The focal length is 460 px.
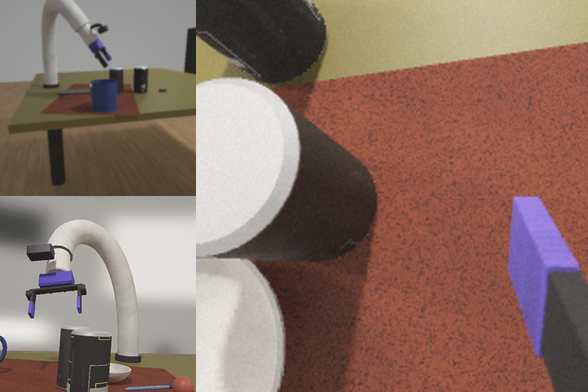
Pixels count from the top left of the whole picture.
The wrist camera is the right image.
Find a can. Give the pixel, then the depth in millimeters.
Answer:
[247, 179], 164 millimeters

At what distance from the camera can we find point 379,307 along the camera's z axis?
27.1cm

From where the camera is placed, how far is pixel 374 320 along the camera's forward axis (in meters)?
0.27

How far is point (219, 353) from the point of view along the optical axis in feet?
0.93

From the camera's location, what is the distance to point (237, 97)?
0.17 meters

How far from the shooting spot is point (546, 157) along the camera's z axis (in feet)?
0.86

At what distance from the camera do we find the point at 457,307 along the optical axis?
26.2 centimetres
